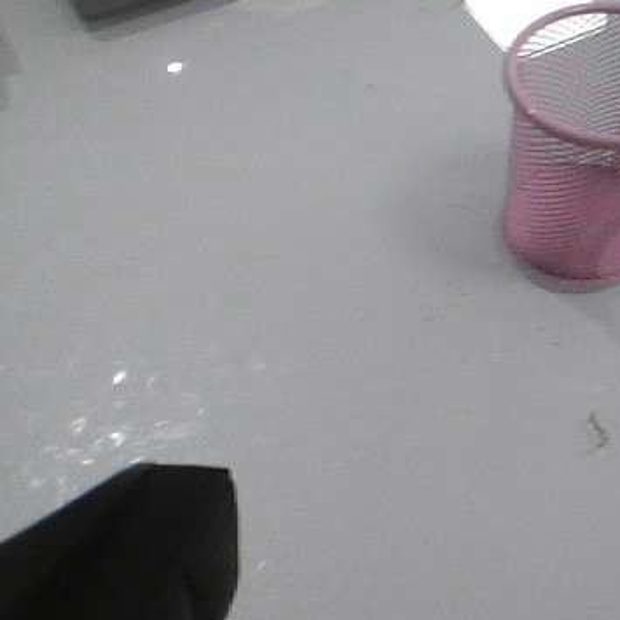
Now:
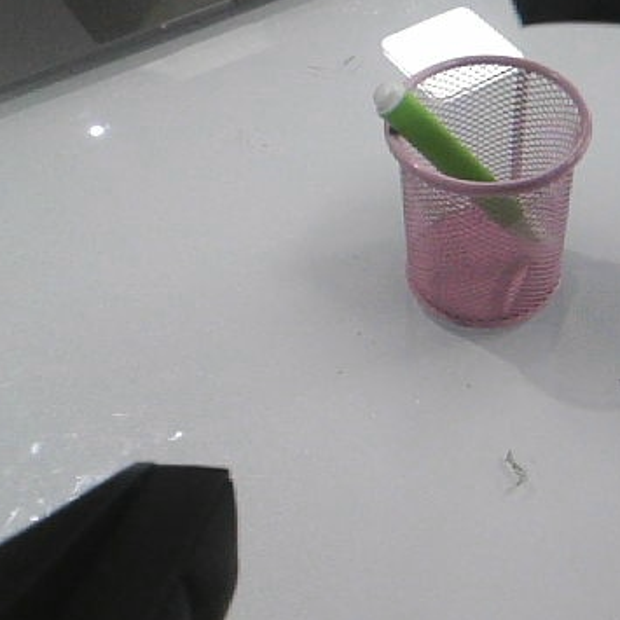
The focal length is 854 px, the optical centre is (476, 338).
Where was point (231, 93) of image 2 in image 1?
[337, 30]
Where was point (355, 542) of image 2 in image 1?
[435, 485]
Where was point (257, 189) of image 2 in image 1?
[358, 128]
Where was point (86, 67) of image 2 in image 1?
out of view
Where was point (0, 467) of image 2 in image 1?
[100, 379]
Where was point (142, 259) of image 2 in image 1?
[242, 189]
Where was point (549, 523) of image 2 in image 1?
out of view
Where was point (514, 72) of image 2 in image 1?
out of view
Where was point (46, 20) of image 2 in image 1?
out of view
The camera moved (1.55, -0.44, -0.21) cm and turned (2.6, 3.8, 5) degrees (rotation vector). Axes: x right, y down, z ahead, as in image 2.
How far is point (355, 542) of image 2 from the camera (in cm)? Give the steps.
Match in image 1: (435, 485)
Lens distortion: small
Corrected for the turn = (435, 485) rotated by (-2.6, -3.8, -5) degrees = (392, 532)
Parallax in x = 392 - 355 = 37 px
Pixels from centre = 392 - 476 = -84 px
Depth = (focal length * move right - pixels from centre * move ahead) / parallax = (854 * 1.55 - (-84) * (-0.21)) / 37 = (1323.7 - 17.64) / 37 = 1306.06 / 37 = 35.3 cm
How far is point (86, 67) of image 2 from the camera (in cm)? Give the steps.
Match in image 1: out of view, so can't triangulate
Estimated depth: about 54.0 cm
